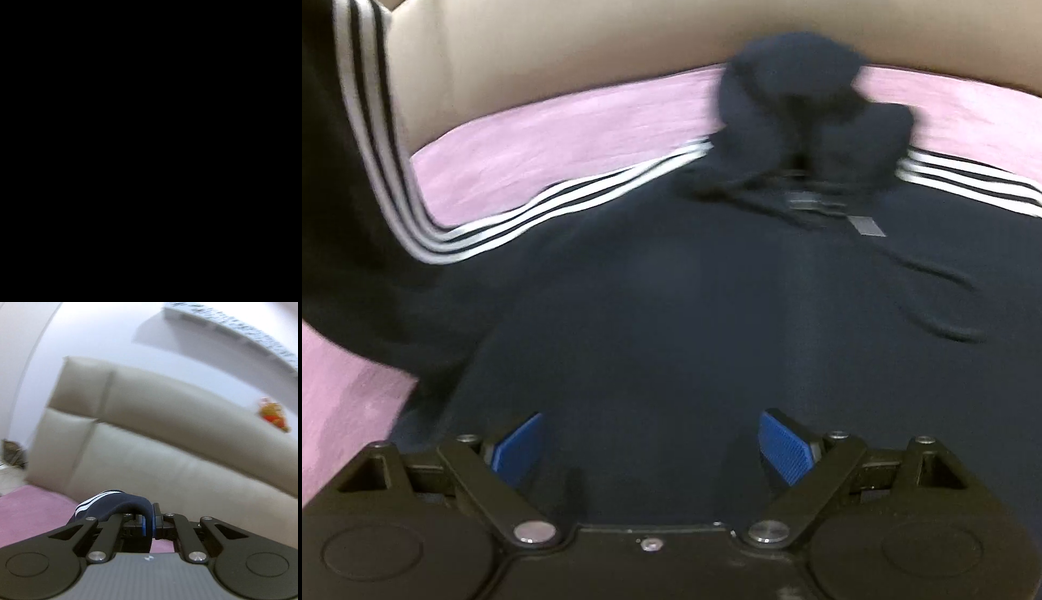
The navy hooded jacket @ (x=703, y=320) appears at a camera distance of 229 millimeters.
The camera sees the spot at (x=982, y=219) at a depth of 228 millimeters.
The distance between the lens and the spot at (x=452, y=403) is 226 millimeters.
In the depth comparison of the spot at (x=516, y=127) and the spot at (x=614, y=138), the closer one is the spot at (x=614, y=138).
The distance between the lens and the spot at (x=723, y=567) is 47 millimeters.
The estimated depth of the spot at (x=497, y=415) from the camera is 212 millimeters.
